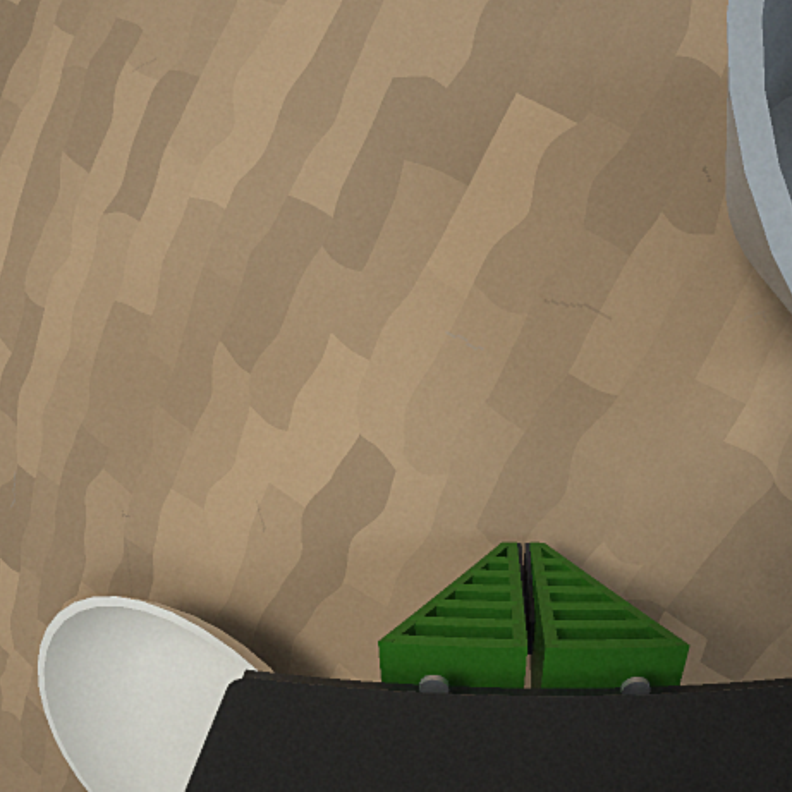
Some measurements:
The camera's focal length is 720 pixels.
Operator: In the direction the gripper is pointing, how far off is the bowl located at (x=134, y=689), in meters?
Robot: About 0.017 meters.
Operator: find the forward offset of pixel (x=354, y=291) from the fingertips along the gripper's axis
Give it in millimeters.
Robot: About 29 millimeters.
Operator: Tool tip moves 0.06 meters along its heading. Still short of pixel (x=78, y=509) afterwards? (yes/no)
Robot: No.
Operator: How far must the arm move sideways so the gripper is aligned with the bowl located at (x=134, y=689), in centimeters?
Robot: 13.0 centimeters left.
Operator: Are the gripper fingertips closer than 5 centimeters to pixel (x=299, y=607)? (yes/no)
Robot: No.
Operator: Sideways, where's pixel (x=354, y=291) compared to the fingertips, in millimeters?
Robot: 42 millimeters left.
